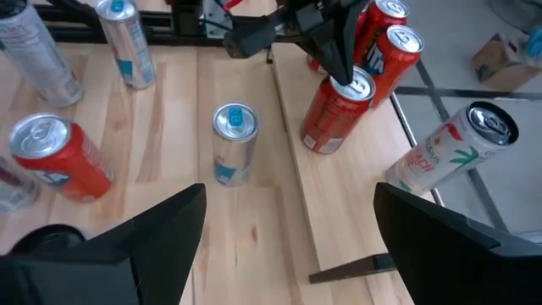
Carrying the red Coke Zero can at (394, 54) to the pale can at (235, 121) means a horizontal move to the left in the frame.
Direction to move the gripper sideways, away from the glossy red can at (341, 102): left.
Sliding the red Coke Zero can at (394, 54) over to the pale can at (235, 121) would move it in the image in this vertical direction: down.
Along the image's vertical axis, the glossy red can at (341, 102) is displaced from the red Coke Zero can at (394, 54) in this direction: down.
